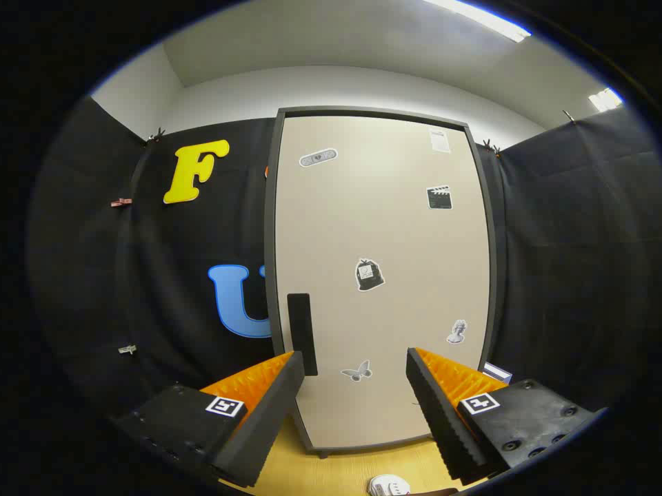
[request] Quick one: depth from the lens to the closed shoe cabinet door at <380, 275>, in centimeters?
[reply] Around 32 cm.
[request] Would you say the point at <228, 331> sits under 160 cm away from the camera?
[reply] Yes.
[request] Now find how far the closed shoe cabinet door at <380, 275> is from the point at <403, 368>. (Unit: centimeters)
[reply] My estimate is 18 cm.
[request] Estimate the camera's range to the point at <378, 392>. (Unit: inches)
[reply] Around 12 in.
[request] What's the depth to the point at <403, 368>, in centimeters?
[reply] The point at <403, 368> sits about 30 cm away.
